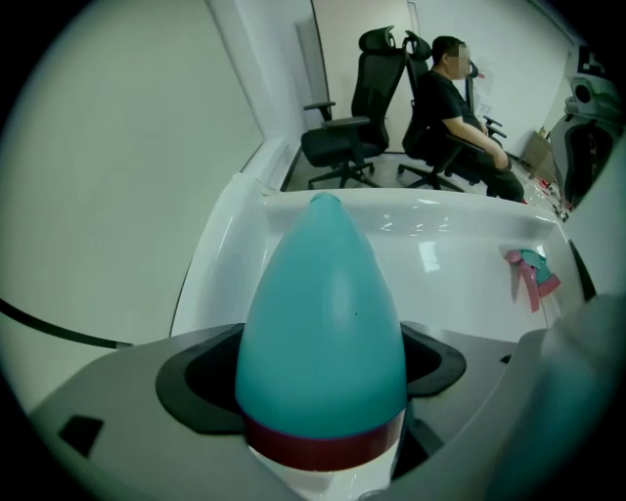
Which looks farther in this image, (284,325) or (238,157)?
(238,157)

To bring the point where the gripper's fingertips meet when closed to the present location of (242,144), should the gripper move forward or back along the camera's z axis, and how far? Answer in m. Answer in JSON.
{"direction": "forward", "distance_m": 0.849}

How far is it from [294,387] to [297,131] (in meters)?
2.208

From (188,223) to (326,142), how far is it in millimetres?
1000

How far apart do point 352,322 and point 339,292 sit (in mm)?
18

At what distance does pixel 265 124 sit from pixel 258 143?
21.6cm

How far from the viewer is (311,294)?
0.263 ft

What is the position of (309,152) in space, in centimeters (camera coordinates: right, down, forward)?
(-4.9, -64.6, 86.6)

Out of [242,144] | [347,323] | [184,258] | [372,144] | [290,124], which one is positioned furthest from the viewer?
[290,124]

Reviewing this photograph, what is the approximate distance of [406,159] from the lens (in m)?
1.454

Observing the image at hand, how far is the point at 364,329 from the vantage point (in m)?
0.075

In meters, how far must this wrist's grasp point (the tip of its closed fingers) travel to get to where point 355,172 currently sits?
1.299

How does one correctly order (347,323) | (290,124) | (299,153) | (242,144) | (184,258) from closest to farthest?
1. (347,323)
2. (184,258)
3. (242,144)
4. (290,124)
5. (299,153)

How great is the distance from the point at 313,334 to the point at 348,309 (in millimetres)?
23

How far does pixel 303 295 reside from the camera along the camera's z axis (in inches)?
3.17

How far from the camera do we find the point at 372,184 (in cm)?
114.1

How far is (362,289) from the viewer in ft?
0.271

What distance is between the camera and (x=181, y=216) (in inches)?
24.22

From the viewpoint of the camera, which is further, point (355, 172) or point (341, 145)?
point (355, 172)

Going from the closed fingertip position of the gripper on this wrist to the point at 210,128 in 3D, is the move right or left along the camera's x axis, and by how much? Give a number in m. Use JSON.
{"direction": "left", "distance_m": 0.686}

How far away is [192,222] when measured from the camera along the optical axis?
68.2 cm

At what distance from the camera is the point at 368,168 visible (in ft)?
4.653

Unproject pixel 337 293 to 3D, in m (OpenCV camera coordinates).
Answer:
(0.012, 0.024, 0.080)

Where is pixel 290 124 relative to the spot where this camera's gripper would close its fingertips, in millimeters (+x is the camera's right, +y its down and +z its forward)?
(-305, -1485, 1262)

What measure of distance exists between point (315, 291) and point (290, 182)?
157.6 cm

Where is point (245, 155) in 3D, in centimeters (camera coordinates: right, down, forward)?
(-58.3, -78.3, 102.2)

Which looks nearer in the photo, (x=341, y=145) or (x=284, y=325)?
(x=284, y=325)
